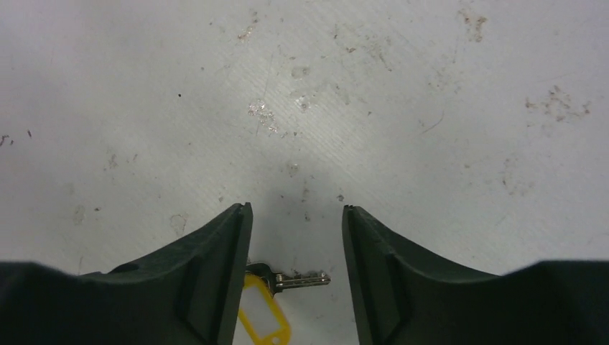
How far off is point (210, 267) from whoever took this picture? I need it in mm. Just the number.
89
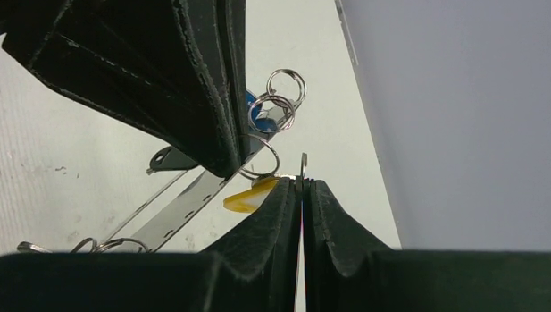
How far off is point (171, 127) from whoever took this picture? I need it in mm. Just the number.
145
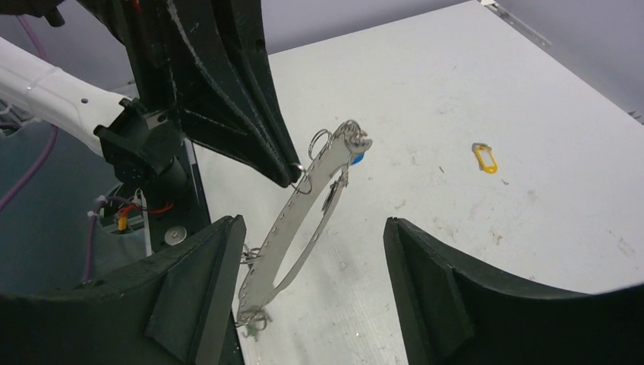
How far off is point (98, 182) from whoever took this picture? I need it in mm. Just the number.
508
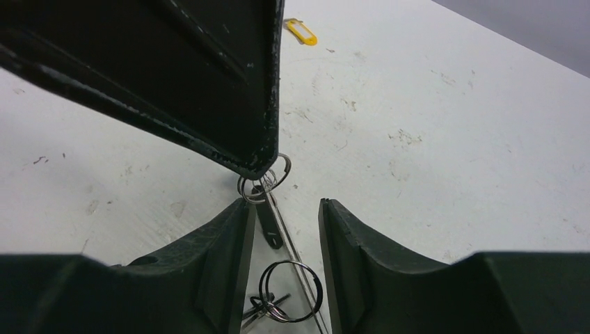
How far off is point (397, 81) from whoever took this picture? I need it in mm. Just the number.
371
